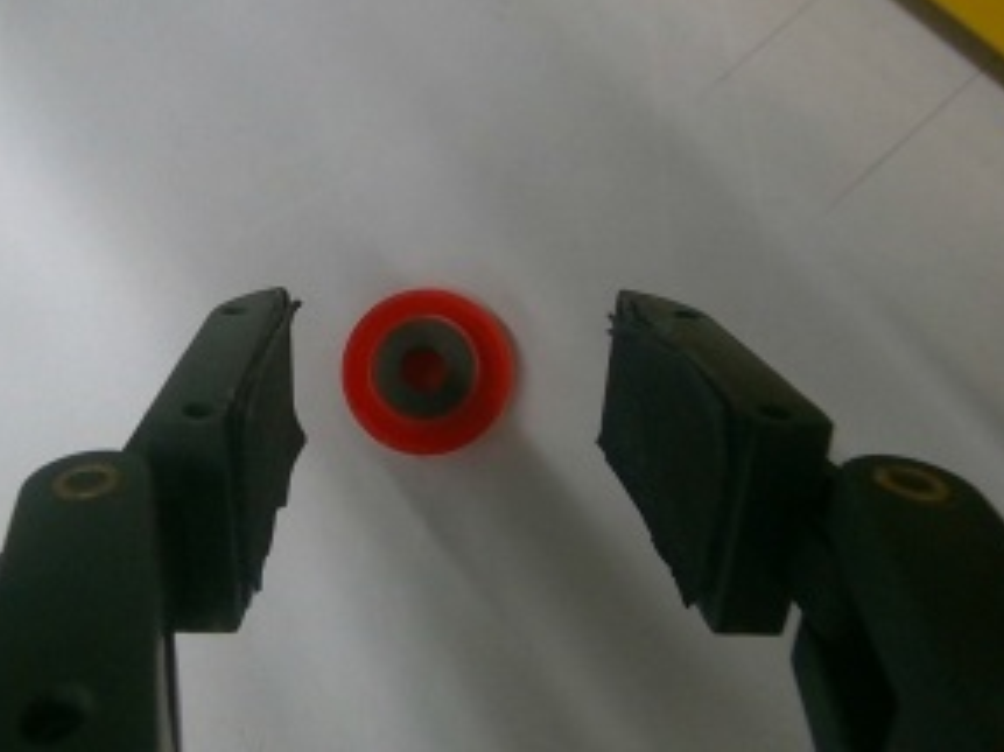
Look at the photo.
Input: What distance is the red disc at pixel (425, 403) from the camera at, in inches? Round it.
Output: I'd estimate 5 inches.
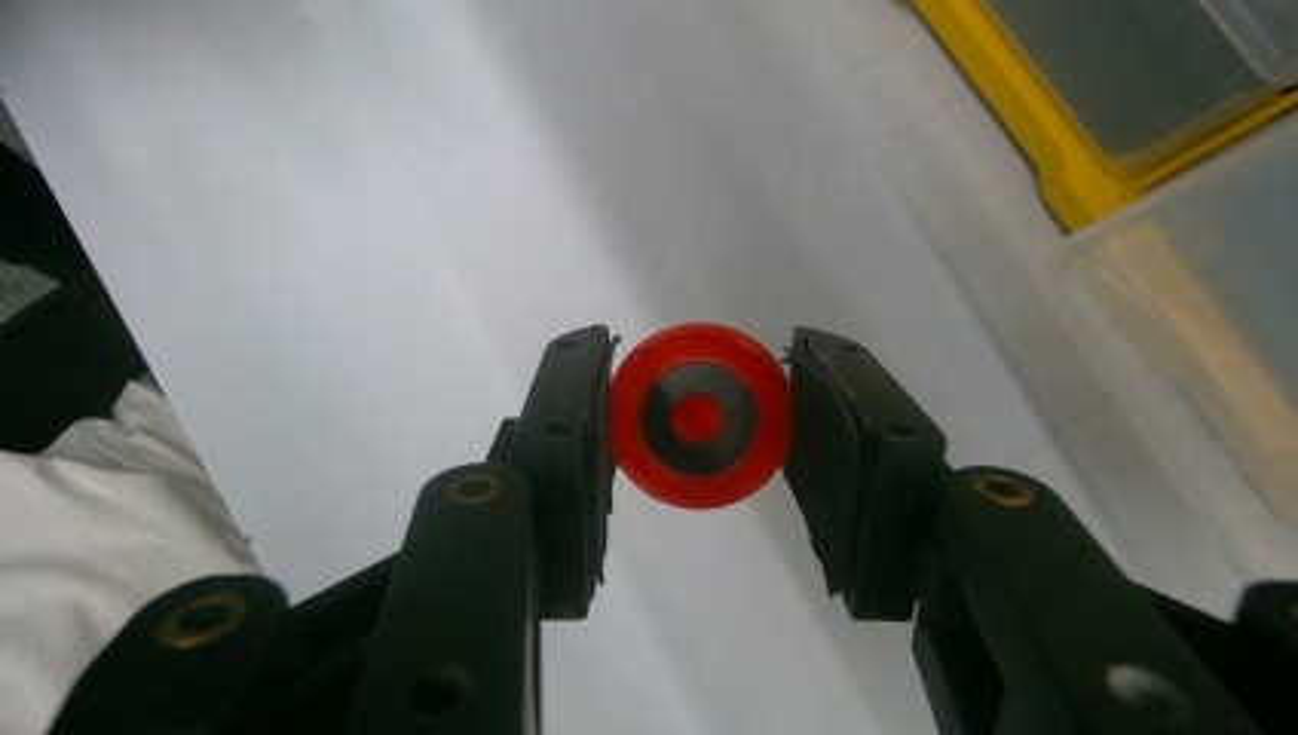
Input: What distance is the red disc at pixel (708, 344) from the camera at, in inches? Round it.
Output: I'd estimate 3 inches.
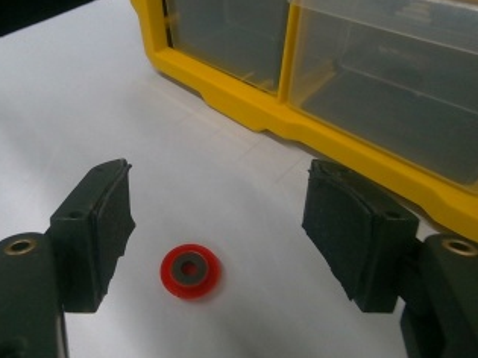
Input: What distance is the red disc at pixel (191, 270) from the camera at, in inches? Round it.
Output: I'd estimate 6 inches.
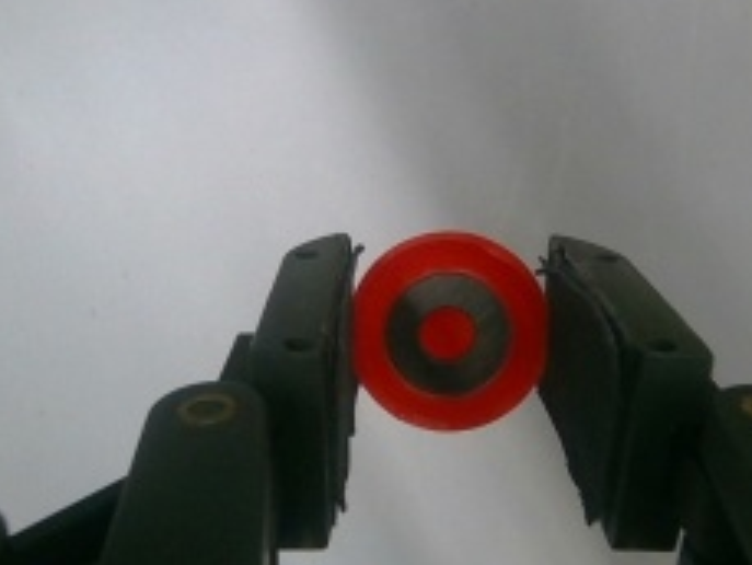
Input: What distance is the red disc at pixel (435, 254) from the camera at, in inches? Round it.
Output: I'd estimate 3 inches.
